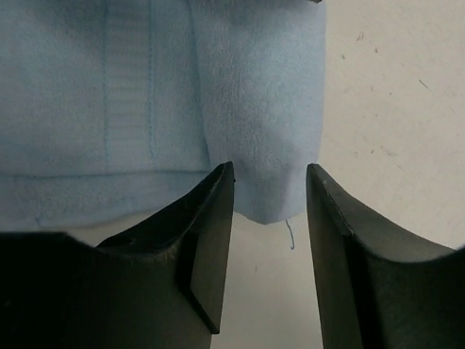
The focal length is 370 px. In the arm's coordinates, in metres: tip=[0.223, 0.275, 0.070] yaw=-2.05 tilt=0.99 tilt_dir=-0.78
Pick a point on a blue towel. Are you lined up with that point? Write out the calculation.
Blue towel: at (127, 68)
Going straight down, the gripper lands at: (248, 169)
Offset right in the picture ≈ -0.052 m
Offset up in the picture ≈ 0.048 m
Picture right, in the arm's axes = (cos(yaw), sin(yaw)) = (cos(-2.05), sin(-2.05)) = (-0.461, -0.887)
Picture up, in the arm's axes = (-sin(yaw), cos(yaw)) = (0.887, -0.461)
Move = offset right × picture right + offset up × picture up = -0.052 × (-0.461, -0.887) + 0.048 × (0.887, -0.461) = (0.067, 0.024) m
New position = tip + move = (0.223, 0.275) + (0.067, 0.024) = (0.290, 0.299) m
Distance to move = √(0.067² + 0.024²) = 0.071 m
Lined up (within 0.02 m)? 0.071 ≥ 0.02, so no
